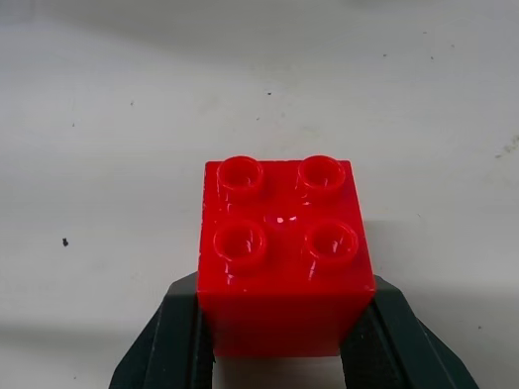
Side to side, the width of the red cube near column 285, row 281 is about 0.031 metres.
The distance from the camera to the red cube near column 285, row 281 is 0.069 metres.
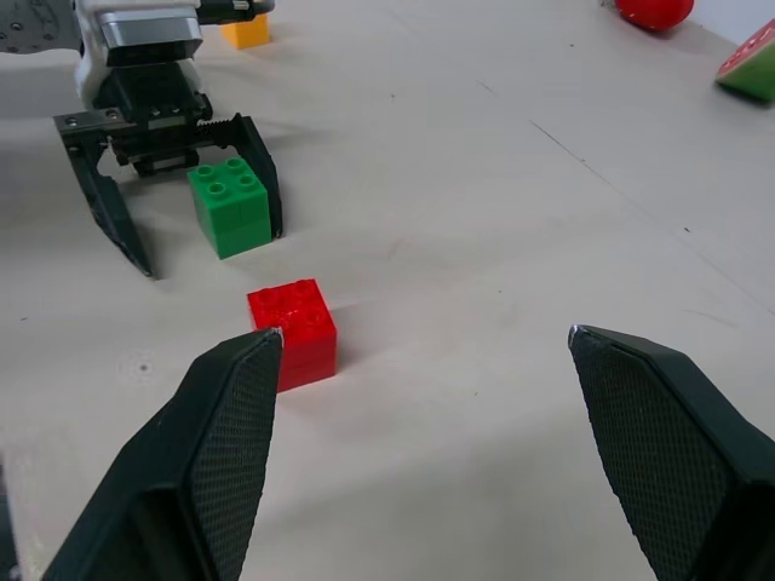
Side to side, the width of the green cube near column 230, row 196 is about 0.036 metres.
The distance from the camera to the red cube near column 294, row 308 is 0.196 metres.
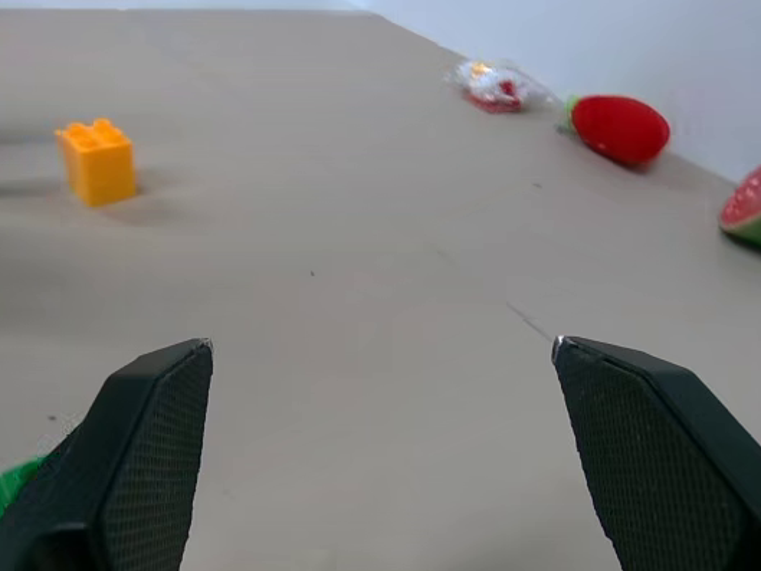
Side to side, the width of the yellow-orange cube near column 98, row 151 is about 0.039 metres.
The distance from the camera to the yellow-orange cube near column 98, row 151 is 0.322 metres.
